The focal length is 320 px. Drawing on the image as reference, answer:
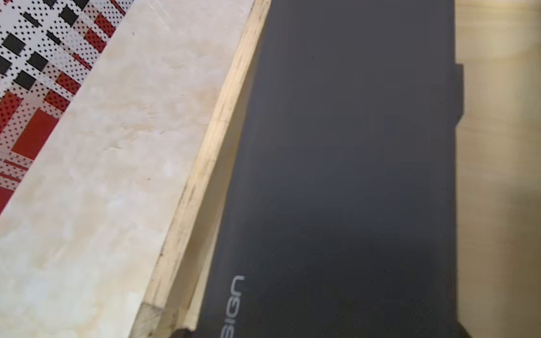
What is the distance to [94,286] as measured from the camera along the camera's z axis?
393mm

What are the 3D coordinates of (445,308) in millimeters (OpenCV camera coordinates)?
(43, 32, 75)

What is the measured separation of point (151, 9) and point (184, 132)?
23.5 centimetres

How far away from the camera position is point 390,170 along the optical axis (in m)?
0.093

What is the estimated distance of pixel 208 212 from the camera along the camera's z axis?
0.135m

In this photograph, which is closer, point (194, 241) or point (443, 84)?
point (443, 84)

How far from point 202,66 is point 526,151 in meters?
0.425

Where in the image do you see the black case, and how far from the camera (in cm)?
[349, 133], 10.2 cm

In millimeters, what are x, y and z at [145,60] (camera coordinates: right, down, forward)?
(-181, -150, 504)

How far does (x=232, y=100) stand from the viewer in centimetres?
15.1

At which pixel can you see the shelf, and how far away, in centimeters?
(196, 194), 13.4 centimeters

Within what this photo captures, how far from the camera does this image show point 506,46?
5.01 inches

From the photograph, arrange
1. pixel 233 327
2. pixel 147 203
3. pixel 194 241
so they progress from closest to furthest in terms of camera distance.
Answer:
pixel 233 327, pixel 194 241, pixel 147 203

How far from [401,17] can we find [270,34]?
0.049 m

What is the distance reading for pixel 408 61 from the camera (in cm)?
10.5

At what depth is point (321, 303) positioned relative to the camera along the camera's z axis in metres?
0.082

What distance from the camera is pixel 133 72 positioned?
1.647ft

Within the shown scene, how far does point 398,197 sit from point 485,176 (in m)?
0.050

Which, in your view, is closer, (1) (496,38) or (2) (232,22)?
(1) (496,38)
